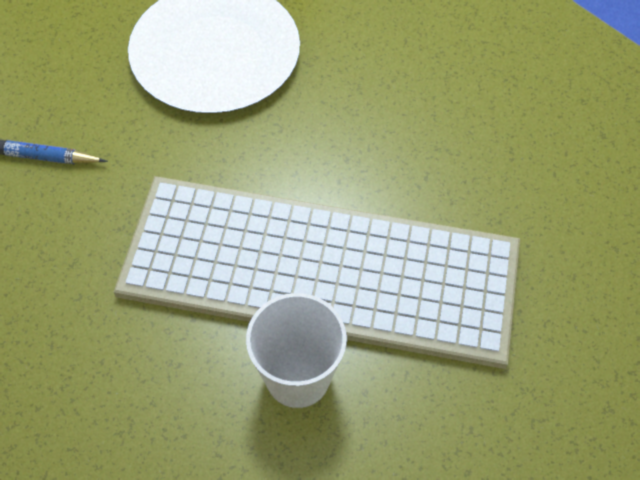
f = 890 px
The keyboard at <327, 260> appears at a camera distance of 82 centimetres.
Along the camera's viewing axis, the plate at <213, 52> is 96 centimetres out.
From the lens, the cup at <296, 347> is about 78 centimetres away.
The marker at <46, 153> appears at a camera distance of 88 centimetres.
